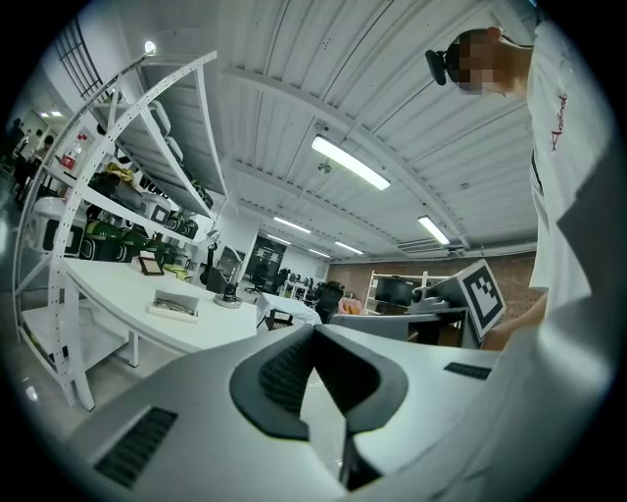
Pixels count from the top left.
the spot at pixel (344, 129) z distance from camera:
1.39m
camera depth of the spot at pixel (293, 129):
1.76m
point-to-point distance the spot at pixel (206, 148)–the spot at pixel (305, 225):
3.62m
the spot at pixel (446, 195) range from camera:
1.94m
the spot at pixel (322, 281) distance from viewpoint:
4.99m
the spot at pixel (206, 148) vs the spot at pixel (331, 301) closest:
The spot at pixel (206, 148)
the spot at pixel (305, 225) range from camera:
4.58m
